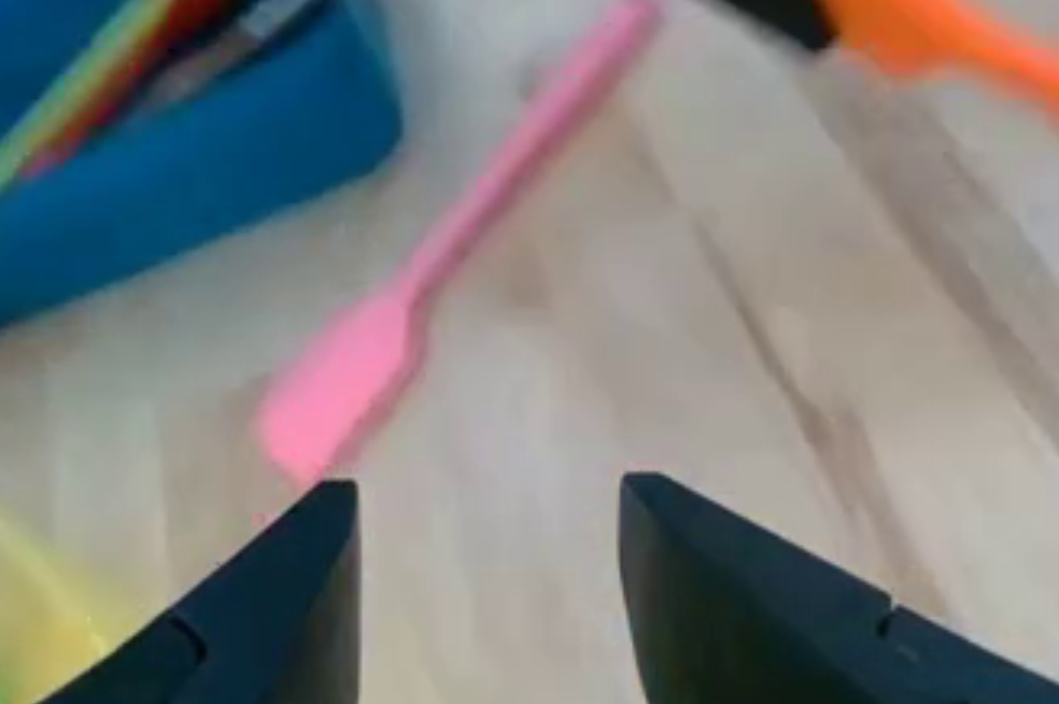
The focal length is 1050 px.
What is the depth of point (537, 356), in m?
0.310
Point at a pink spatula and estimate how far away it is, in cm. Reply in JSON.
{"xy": [334, 389], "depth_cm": 33.5}
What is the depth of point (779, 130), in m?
0.312
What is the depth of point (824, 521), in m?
0.251
